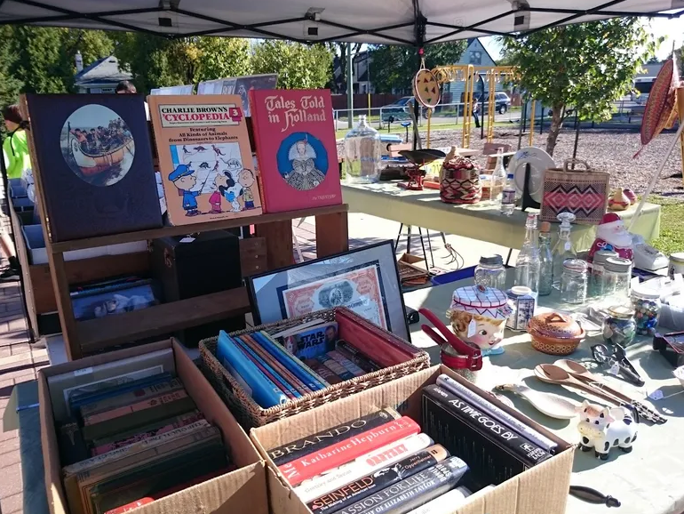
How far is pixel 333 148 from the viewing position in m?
1.65

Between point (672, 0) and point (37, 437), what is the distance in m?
3.57

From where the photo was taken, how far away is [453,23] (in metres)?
3.63

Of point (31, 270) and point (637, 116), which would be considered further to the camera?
point (637, 116)

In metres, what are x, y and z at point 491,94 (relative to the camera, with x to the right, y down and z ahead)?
(2.85, -3.08, 9.67)

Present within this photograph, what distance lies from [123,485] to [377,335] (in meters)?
0.65

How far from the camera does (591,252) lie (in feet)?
7.21

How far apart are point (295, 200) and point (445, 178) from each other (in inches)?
79.8

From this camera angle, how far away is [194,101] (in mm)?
1421

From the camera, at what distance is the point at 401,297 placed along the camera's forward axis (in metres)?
1.67

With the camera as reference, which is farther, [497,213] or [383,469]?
[497,213]

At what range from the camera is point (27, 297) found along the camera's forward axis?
2051 millimetres

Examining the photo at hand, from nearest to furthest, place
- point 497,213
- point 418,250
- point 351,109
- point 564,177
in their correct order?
point 564,177 → point 497,213 → point 418,250 → point 351,109

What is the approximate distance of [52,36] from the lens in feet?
60.7

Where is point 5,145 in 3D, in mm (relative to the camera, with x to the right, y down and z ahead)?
(-3274, -1085, 4920)

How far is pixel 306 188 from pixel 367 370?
65 cm

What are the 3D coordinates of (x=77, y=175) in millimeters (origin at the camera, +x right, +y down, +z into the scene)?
(-673, -207, 1287)

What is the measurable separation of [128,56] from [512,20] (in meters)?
18.9

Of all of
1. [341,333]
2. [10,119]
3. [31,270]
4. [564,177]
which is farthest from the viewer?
[564,177]

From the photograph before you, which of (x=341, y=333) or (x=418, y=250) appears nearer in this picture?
(x=341, y=333)

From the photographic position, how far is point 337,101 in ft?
92.9

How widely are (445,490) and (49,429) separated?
0.76 metres

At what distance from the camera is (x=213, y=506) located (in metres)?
0.80
